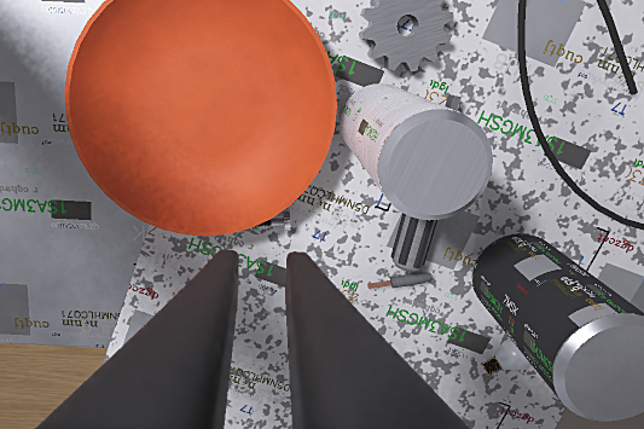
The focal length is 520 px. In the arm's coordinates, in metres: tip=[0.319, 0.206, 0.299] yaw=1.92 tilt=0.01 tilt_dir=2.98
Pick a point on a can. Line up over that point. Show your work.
Can: pixel (417, 150)
Going straight down, the gripper lands at: (264, 125)
Error right in the picture ≈ 0.068 m
Error up in the picture ≈ 0.012 m, after correcting for the viewing angle (in raw pixels, the point is below the landing spot)
Picture right, in the arm's axes = (cos(yaw), sin(yaw)) = (cos(1.92), sin(1.92)) = (-0.342, 0.940)
Picture up, in the arm's axes = (-sin(yaw), cos(yaw)) = (-0.940, -0.342)
Move = error right × picture right + error up × picture up = 0.068 × (-0.342, 0.940) + 0.012 × (-0.940, -0.342) = (-0.035, 0.060) m
Goal = tip + move = (0.319, 0.206) + (-0.035, 0.060) = (0.284, 0.266) m
Length of the move = √((-0.035)² + 0.060²) = 0.069 m
Lined up before the move (within 0.02 m)? 0.069 ≥ 0.02, so no
